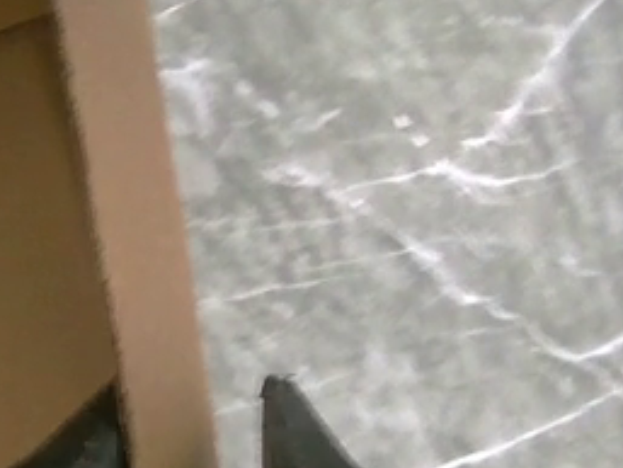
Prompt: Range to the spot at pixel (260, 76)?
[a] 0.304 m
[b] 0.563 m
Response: a

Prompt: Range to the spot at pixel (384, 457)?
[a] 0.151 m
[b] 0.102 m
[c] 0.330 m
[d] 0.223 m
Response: c

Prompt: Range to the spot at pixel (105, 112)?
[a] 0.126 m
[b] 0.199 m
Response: a

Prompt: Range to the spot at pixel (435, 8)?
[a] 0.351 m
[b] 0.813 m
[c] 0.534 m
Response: a

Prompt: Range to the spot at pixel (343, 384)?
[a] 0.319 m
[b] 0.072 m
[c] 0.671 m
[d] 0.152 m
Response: a

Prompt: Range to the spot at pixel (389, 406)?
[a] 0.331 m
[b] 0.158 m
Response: a

